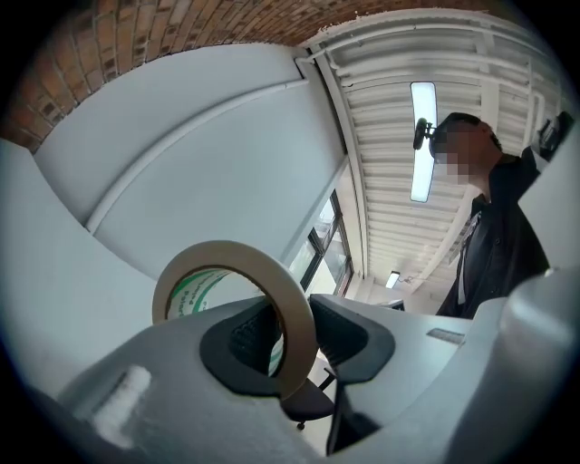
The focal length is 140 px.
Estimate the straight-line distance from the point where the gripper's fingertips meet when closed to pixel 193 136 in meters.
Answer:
0.667

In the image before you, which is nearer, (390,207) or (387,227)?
(390,207)

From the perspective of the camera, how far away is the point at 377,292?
3.921 m

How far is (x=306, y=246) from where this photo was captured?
179.8 cm

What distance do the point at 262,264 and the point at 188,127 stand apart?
0.636m

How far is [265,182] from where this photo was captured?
2.454 feet

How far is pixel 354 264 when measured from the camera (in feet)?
11.939

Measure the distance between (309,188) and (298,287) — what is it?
1.076m

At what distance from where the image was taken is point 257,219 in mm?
750

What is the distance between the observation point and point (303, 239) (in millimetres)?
1061

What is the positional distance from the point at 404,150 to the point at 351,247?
7.535 feet

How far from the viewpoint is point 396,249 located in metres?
2.634

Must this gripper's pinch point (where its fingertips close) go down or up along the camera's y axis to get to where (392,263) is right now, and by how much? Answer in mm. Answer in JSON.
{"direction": "down", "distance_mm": 854}

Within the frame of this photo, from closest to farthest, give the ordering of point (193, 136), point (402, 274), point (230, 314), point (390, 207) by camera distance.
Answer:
point (230, 314), point (193, 136), point (390, 207), point (402, 274)

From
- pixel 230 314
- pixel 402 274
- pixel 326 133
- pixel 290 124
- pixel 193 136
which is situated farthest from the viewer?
pixel 402 274

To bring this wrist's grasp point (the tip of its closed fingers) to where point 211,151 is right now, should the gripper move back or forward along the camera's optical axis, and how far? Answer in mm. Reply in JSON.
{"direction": "forward", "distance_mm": 389}

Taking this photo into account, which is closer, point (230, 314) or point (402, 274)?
point (230, 314)

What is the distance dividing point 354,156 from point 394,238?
6.489 feet

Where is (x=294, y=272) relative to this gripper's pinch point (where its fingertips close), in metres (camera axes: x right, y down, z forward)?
(0.039, 0.502, 1.584)

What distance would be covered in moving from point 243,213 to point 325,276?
2.251 meters

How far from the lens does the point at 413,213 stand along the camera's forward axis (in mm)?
1805

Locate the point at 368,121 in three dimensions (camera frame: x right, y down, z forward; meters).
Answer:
(0.919, -1.276, 1.264)

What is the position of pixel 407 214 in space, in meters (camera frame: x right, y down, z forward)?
(1.942, -0.240, 1.892)

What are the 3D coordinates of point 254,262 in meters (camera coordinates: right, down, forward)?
(-0.025, 0.023, 0.089)

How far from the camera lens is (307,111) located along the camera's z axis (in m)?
0.921

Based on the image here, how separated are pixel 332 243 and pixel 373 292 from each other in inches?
125.06

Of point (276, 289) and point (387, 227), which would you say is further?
point (387, 227)
